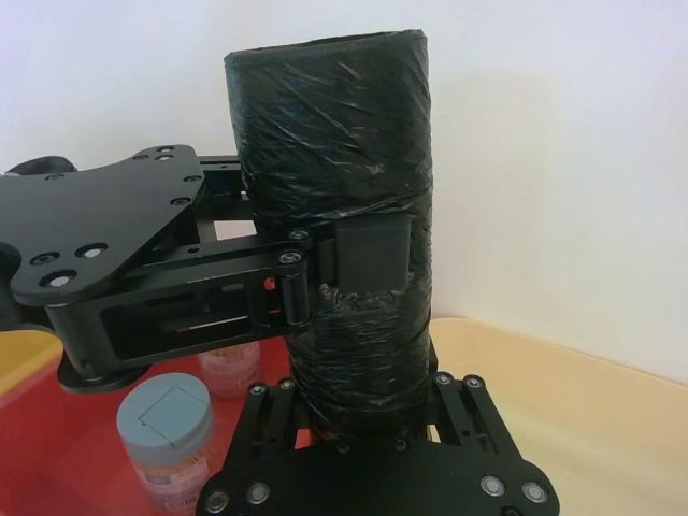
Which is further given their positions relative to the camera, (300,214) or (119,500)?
(119,500)

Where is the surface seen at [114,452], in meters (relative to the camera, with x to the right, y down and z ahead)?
(-0.164, 0.138, 0.297)

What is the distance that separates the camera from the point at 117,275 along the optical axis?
7.9 centimetres

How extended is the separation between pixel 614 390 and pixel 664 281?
0.089 metres

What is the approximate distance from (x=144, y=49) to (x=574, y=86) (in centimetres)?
31.6

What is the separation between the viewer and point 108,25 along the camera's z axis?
34.0 cm

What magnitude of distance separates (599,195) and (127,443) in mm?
299

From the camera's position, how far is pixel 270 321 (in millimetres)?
100

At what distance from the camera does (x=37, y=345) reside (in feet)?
1.221

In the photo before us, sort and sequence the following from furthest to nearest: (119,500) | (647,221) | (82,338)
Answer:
(119,500)
(647,221)
(82,338)

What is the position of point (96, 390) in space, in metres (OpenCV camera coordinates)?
(-0.048, 0.026, 0.080)

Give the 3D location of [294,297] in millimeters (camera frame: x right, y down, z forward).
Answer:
(-12, 9, 97)

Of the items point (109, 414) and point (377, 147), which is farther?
point (109, 414)

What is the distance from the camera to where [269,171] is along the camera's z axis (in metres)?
0.102

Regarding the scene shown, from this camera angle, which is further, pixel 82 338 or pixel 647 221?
pixel 647 221

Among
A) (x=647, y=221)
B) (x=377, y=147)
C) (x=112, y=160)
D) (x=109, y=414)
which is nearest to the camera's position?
(x=377, y=147)

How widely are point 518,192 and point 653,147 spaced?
0.072m

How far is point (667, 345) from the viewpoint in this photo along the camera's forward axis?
0.274 metres

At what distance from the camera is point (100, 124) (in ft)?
1.312

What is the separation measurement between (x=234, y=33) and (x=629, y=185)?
0.273 metres

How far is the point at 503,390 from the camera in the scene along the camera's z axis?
334mm

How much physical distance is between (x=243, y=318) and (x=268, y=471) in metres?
0.038

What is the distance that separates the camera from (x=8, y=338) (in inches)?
14.92
